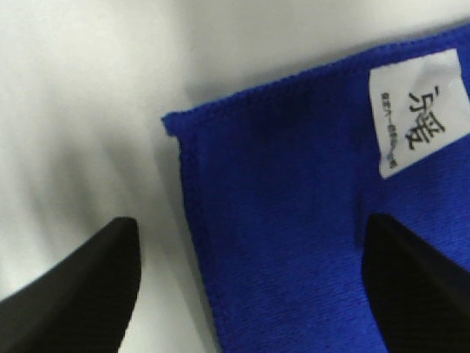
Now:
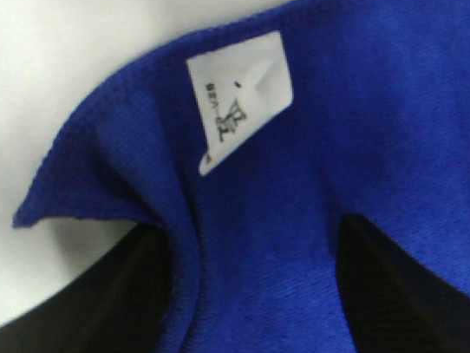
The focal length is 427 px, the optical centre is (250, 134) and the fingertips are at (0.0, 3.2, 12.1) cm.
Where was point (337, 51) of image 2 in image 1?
out of view
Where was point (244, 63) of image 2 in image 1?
[420, 76]
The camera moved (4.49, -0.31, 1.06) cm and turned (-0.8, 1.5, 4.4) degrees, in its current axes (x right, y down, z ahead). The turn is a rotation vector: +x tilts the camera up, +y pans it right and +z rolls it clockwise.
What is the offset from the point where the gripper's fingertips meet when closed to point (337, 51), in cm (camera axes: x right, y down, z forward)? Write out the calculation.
Match in image 1: out of view, so can't triangulate
Depth by eye ≈ 11.6 cm
Right of the camera = (x - centre x) * depth / focal length = (337 - 250) * 11.6 / 427 = 2.4 cm
Down from the camera = (y - centre y) * depth / focal length = (51 - 134) * 11.6 / 427 = -2.3 cm
Offset = (right, down, depth) - fingertips = (2.4, -2.3, 11.6) - (0.0, 3.2, 12.1) = (2.4, -5.5, -0.5) cm
Would the fingertips close on that exact spot? no
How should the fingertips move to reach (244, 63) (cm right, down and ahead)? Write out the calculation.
Match in image 1: (420, 76)
Lens distortion: small
Corrected for the turn = (420, 76) rotated by (0.8, -1.5, -4.4) degrees = (402, 58)
Disparity in x = 402 - 244 = 158 px
Pixels from centre = 402 - 250 = 152 px
Depth = (focal length * move right - pixels from centre * move ahead) / disparity = (427 * 4.49 - 152 * 1.06) / 158 = (1917.23 - 161.12) / 158 = 1756.11 / 158 = 11.1 cm
Right of the camera = (x - centre x) * depth / focal length = (244 - 250) * 11.1 / 427 = -0.2 cm
Down from the camera = (y - centre y) * depth / focal length = (63 - 134) * 11.1 / 427 = -1.8 cm
Offset = (right, down, depth) - fingertips = (-0.2, -1.8, 11.1) - (0.0, 3.2, 12.1) = (-0.2, -5.0, -1.0) cm
Would the fingertips close on that exact spot? no
